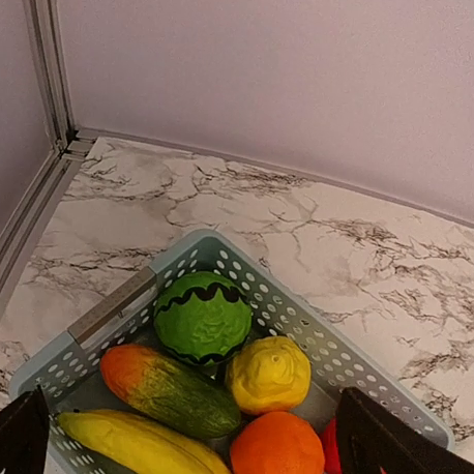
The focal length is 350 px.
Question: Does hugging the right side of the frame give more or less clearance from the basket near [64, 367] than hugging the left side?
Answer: more

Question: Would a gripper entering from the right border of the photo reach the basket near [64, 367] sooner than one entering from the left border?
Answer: no

